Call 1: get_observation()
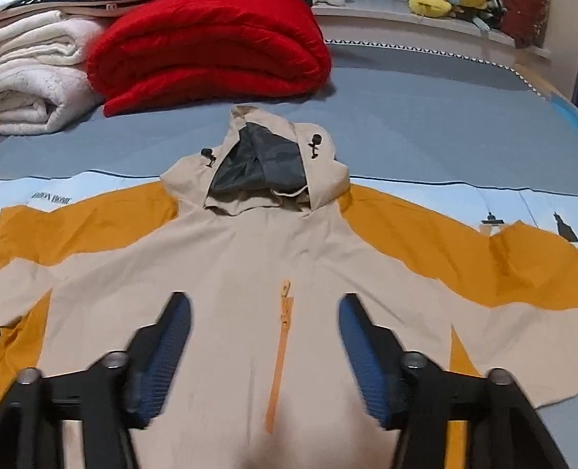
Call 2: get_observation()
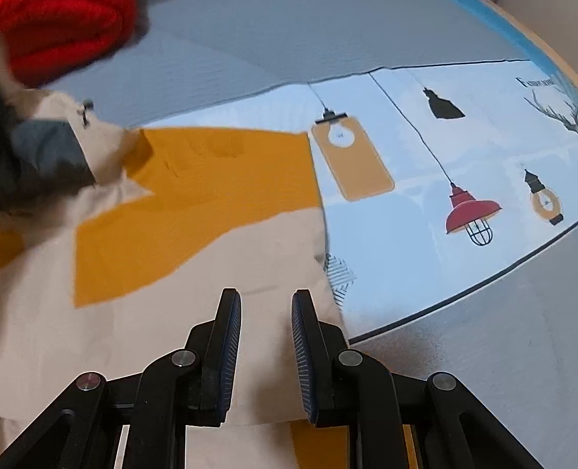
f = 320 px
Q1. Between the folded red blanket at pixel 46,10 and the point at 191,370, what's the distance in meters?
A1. Around 0.624 meters.

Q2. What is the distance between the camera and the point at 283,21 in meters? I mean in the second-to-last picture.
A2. Estimated at 0.517 meters.

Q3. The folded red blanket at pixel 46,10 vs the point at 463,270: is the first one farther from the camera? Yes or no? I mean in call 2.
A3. yes

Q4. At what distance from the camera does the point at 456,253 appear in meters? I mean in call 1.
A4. It's roughly 0.358 meters from the lens.

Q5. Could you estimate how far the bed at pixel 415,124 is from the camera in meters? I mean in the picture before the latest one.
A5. The bed at pixel 415,124 sits about 0.585 meters away.

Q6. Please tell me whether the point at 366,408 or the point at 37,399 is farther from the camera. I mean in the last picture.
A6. That would be the point at 37,399.

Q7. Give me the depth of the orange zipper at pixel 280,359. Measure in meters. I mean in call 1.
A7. 0.286 meters.

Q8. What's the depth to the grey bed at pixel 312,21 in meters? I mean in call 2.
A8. Roughly 0.487 meters from the viewpoint.

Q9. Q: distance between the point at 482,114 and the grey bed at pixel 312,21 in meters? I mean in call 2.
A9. About 0.344 meters apart.

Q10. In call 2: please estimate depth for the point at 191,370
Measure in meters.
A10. It's roughly 0.075 meters from the lens.

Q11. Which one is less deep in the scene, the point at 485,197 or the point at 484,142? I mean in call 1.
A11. That would be the point at 485,197.

